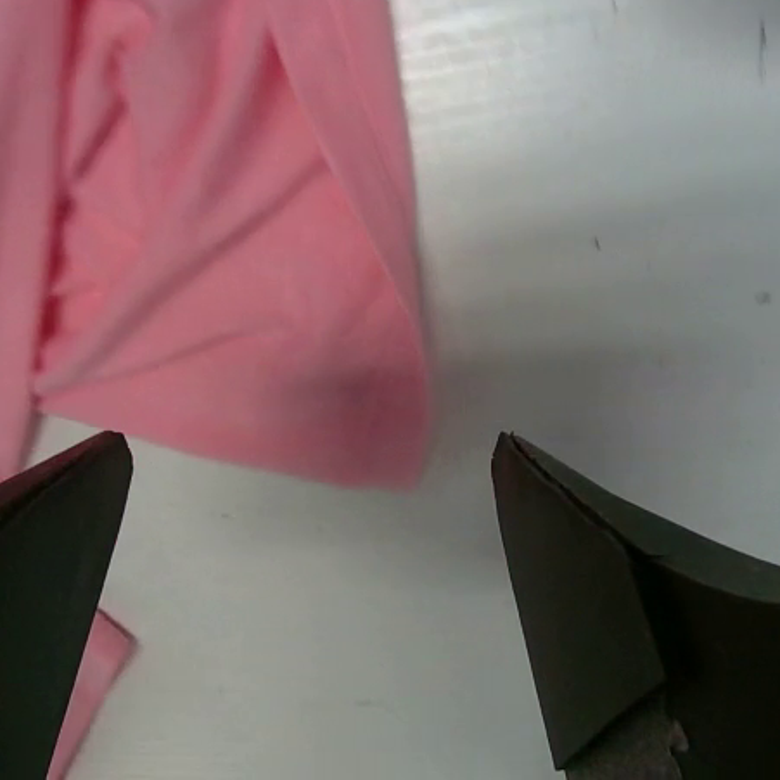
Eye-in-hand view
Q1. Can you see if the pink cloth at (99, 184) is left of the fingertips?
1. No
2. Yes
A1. 2

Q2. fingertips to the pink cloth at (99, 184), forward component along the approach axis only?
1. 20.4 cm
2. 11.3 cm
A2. 2

